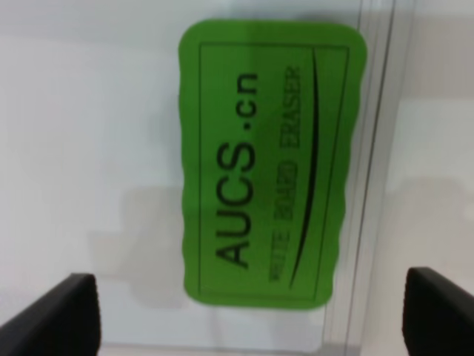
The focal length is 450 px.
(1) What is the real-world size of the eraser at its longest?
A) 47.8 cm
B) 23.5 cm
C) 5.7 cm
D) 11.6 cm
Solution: D
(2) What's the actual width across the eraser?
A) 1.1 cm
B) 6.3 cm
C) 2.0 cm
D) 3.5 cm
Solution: B
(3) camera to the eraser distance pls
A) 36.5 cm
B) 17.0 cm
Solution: B
